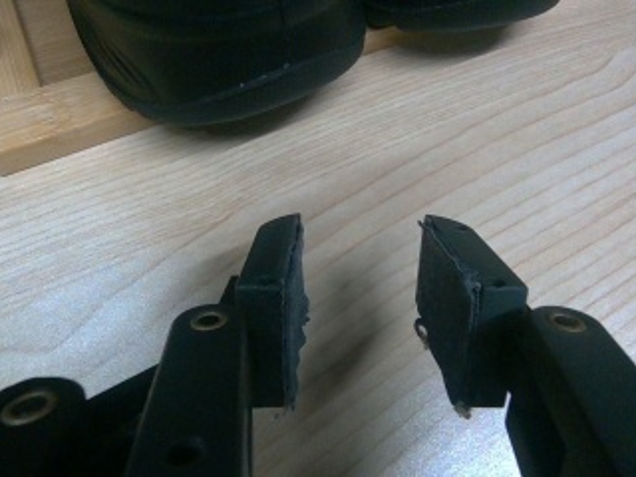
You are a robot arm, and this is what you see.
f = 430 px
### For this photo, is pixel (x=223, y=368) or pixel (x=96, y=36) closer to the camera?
Pixel (x=223, y=368)

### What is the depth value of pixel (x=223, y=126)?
About 14.5 cm

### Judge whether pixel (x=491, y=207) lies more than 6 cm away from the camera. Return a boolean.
True

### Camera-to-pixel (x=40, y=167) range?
About 13.4 cm

